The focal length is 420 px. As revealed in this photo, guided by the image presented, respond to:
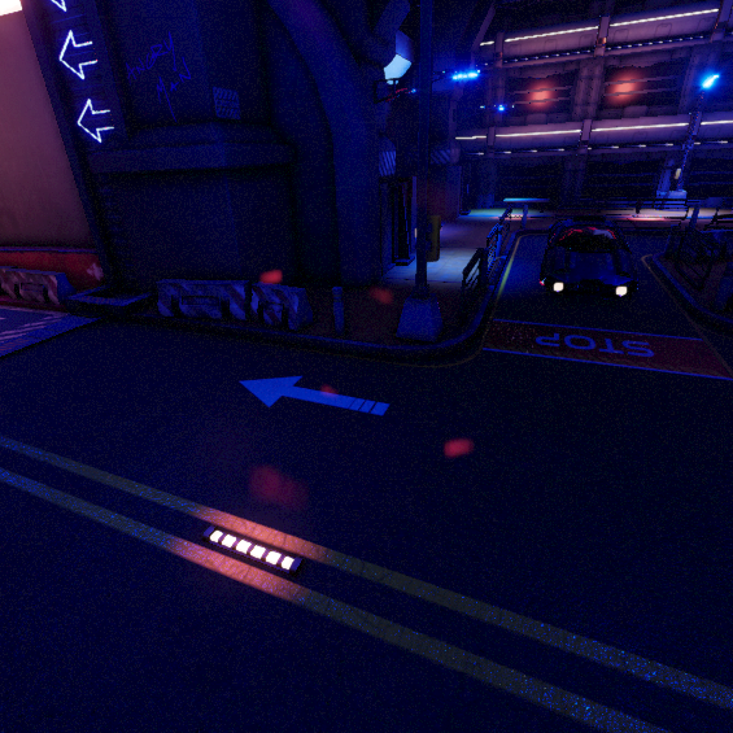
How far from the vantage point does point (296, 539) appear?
4.62 metres

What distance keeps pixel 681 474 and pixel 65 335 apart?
1272cm

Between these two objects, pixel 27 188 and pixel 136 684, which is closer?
pixel 136 684

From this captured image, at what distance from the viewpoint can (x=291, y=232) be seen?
12.4m

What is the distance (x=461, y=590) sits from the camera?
4068mm

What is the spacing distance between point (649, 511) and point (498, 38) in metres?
26.8

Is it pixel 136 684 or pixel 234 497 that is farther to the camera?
pixel 234 497

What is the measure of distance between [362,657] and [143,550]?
8.58ft

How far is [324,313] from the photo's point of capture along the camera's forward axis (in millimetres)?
10459

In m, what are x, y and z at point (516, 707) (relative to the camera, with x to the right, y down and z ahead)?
(1.11, 2.54, 3.25)

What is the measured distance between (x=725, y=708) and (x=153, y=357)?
31.5 feet

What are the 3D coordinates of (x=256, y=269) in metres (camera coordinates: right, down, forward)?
(-3.01, -2.66, 11.08)

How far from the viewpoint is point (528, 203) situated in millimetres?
26517

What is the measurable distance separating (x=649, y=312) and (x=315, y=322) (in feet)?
26.6

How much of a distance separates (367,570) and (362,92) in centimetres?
1131

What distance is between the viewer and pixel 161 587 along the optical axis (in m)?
4.14

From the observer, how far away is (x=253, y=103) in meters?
10.6

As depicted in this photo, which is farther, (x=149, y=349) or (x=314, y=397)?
(x=149, y=349)

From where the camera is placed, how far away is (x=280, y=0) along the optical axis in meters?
9.67

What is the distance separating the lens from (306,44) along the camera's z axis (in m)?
9.91

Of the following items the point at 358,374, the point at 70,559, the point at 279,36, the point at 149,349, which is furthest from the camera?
the point at 279,36

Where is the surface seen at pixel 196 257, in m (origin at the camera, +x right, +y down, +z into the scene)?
(-4.56, -2.93, 10.83)

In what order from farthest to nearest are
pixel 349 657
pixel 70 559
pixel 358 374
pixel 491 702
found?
pixel 358 374, pixel 70 559, pixel 349 657, pixel 491 702
